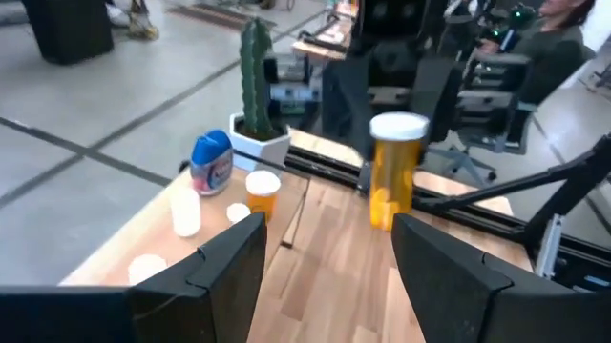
Question: Horizontal position check: is the orange medicine bottle right or left of the blue jar in the image?
Answer: right

Question: With the orange medicine bottle as the destination, does the blue jar travel closer to the camera or farther from the camera?
Answer: closer

